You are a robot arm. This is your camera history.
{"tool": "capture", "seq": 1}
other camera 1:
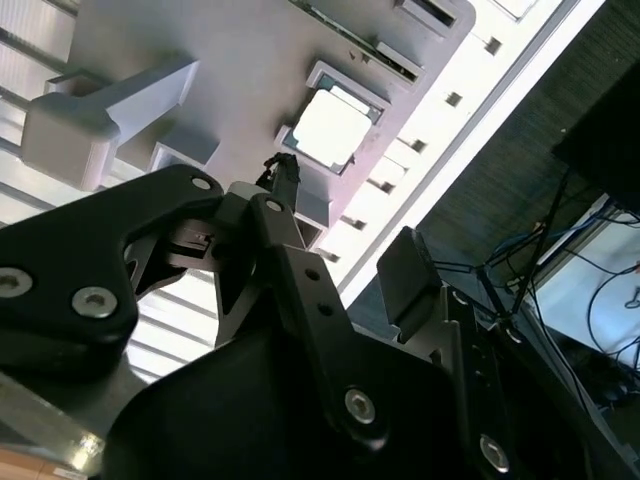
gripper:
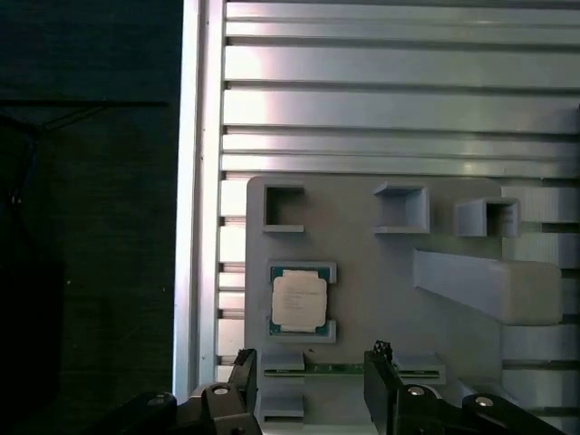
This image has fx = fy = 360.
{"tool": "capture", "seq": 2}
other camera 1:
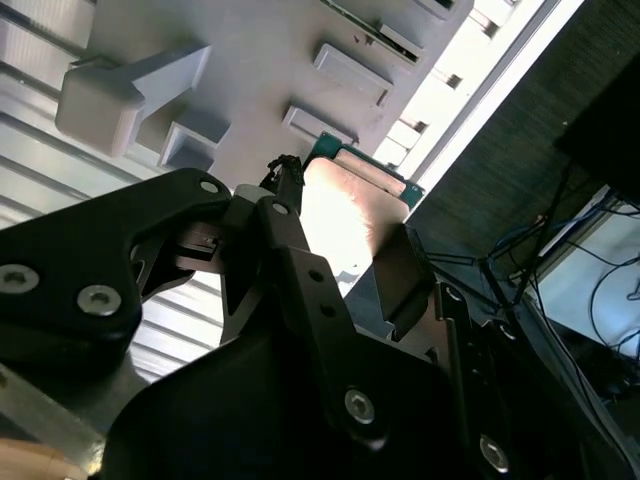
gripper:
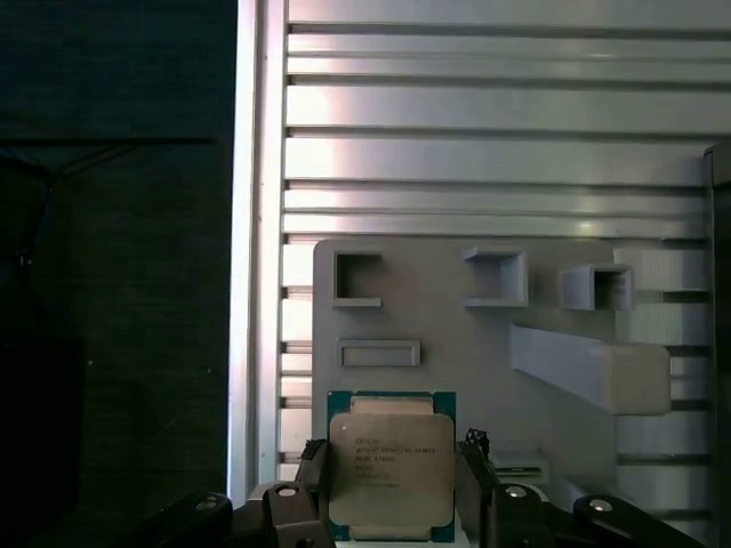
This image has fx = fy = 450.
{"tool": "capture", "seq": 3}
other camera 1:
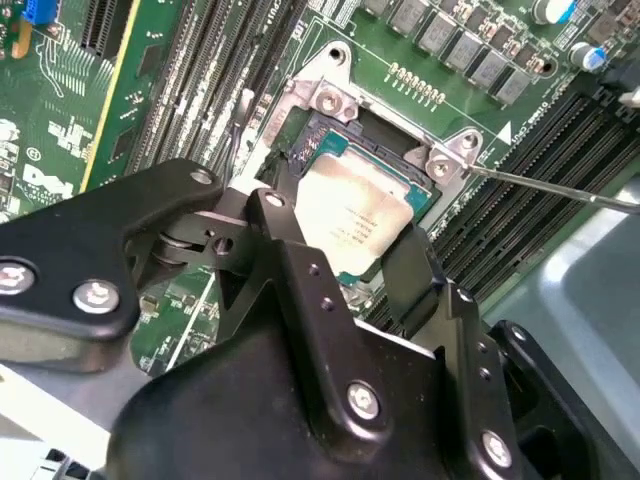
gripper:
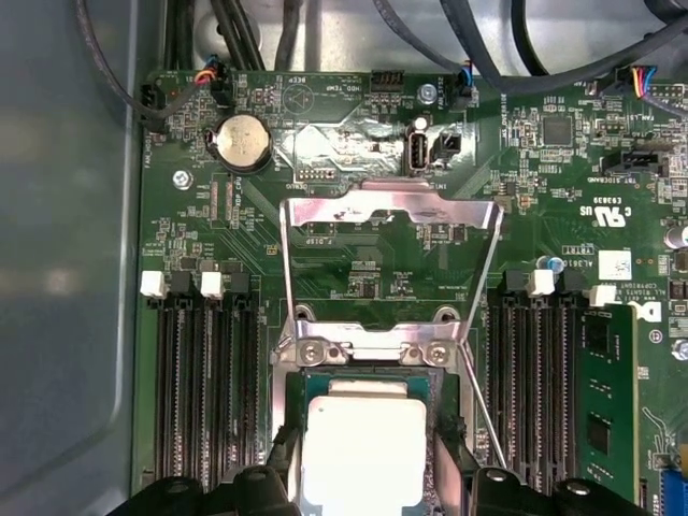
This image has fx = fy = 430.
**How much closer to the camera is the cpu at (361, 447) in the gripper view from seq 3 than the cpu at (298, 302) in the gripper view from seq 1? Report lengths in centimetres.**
14.4 cm

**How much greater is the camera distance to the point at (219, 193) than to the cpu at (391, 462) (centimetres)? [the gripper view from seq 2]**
roughly 102.5 cm

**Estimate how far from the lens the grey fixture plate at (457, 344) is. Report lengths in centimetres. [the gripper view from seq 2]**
roughly 32.4 cm

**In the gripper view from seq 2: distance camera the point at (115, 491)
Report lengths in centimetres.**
roughly 115.3 cm

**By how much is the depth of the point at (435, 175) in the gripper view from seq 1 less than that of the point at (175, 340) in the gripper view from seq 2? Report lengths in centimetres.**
85.2 cm

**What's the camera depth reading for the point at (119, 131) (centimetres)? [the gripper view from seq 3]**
roughly 15.5 cm

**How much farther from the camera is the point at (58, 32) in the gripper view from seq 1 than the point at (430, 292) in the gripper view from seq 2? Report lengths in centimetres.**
85.7 cm

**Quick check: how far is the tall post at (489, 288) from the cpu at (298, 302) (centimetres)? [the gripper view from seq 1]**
roughly 14.7 cm

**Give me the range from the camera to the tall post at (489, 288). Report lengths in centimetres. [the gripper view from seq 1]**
roughly 17.6 cm

